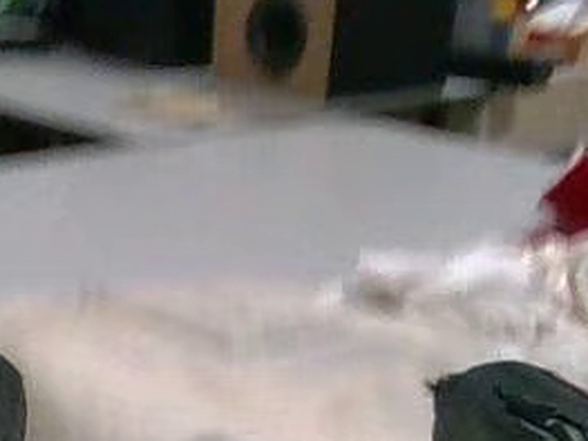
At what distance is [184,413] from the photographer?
22.1cm

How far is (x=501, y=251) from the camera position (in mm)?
537

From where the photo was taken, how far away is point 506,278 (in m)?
0.50

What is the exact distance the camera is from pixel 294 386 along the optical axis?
255mm

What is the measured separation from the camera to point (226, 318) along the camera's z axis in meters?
0.29

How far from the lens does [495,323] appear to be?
0.47 metres

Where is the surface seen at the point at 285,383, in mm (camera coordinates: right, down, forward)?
(-3, 46, 256)

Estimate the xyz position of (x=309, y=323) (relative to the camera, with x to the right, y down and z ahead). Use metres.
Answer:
(0.005, 0.033, 0.291)

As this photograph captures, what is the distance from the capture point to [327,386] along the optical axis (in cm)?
25.8

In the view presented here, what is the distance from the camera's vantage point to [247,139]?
3.134 feet

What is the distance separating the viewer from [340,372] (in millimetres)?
266
